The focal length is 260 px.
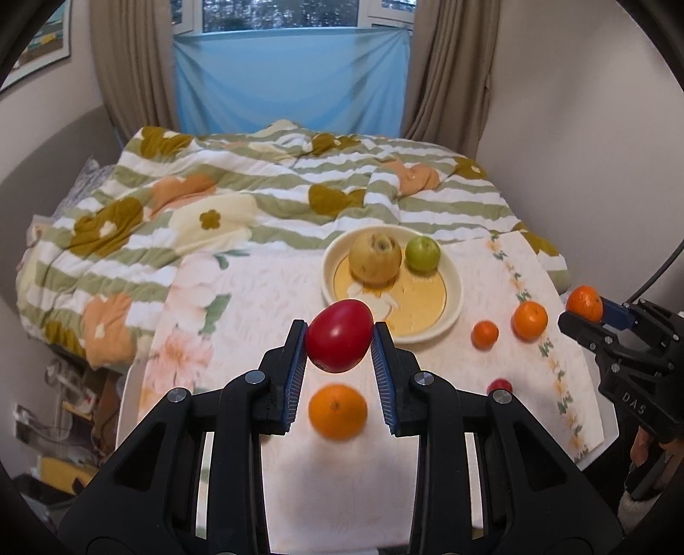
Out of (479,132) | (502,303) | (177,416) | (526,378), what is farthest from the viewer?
(479,132)

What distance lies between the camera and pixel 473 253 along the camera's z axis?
1.439 ft

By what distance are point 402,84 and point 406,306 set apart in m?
1.43

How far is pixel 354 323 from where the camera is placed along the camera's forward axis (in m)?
0.10

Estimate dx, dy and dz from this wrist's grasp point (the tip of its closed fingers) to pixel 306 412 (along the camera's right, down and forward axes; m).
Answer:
(-0.037, 0.128, 0.117)

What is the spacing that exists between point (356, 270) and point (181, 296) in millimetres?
257

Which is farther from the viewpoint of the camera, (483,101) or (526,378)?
(483,101)

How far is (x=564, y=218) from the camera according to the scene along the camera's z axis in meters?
0.72

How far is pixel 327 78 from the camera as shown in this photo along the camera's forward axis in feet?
3.90

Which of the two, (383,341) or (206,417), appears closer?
(206,417)

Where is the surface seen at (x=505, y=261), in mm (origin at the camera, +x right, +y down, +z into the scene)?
(308, 1, 423)

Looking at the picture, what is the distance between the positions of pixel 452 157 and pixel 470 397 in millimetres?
1259

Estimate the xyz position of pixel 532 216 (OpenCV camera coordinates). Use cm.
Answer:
(82.3, -19.1, 89.8)

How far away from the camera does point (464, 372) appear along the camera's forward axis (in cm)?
28.3

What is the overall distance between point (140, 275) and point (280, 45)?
1.27 m

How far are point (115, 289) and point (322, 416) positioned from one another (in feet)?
2.28

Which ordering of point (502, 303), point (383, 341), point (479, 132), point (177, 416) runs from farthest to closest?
point (479, 132) → point (502, 303) → point (383, 341) → point (177, 416)

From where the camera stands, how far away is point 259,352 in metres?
0.29

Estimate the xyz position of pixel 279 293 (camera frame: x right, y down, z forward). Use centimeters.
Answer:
(-8.3, 4.5, 35.3)

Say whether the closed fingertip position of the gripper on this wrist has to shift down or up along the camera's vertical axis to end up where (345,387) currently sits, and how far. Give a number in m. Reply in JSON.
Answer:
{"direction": "down", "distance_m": 0.088}

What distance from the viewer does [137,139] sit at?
75.7cm

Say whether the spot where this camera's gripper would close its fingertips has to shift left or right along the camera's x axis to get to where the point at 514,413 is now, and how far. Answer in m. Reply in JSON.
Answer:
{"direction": "right", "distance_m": 0.048}

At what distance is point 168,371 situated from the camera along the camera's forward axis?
0.839ft

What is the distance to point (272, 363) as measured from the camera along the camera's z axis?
0.272ft

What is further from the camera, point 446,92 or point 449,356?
point 446,92

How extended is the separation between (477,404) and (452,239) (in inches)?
26.32

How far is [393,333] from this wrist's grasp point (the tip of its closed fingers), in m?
0.20
